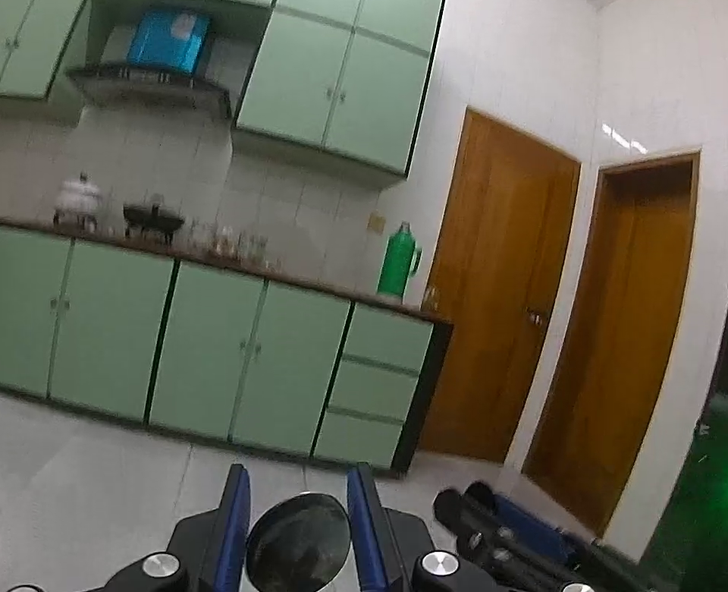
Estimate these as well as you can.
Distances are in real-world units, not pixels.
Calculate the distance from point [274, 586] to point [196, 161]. Roughly 2.39 m.
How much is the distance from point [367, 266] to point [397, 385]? Close to 0.74 m.
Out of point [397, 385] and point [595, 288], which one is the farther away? Point [595, 288], it's more distant.
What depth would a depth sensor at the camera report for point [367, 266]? Close to 2.46 m.
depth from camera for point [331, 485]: About 1.80 m from the camera.
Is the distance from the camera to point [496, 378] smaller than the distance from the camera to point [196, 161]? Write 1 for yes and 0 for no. 0
